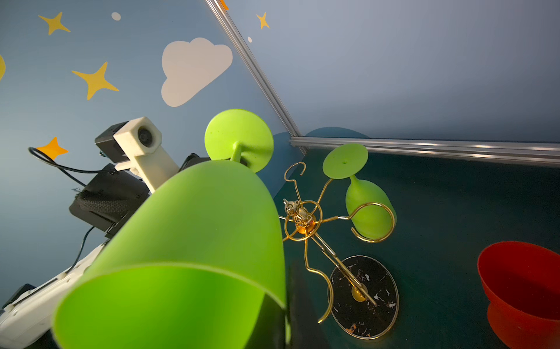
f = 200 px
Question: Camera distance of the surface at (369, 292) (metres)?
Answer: Somewhere near 0.431 m.

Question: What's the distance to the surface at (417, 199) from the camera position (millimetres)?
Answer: It's 525 mm away.

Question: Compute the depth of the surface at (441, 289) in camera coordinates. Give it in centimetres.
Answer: The depth is 38.3 cm.

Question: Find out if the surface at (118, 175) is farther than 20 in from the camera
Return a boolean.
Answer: False

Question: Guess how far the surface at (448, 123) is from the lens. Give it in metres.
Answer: Approximately 0.507 m.

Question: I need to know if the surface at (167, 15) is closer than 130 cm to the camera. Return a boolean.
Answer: True

